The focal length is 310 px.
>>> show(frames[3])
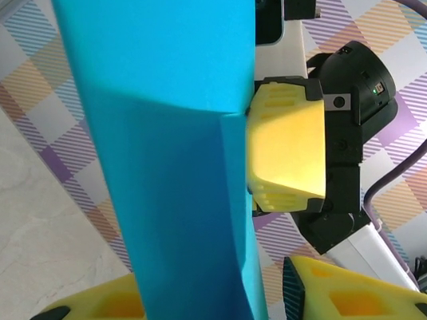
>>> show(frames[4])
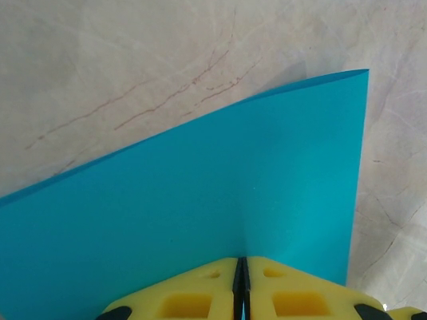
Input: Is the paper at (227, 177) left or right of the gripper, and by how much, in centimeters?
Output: left: 0.3 cm
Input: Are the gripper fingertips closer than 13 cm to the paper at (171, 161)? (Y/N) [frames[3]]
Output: Y
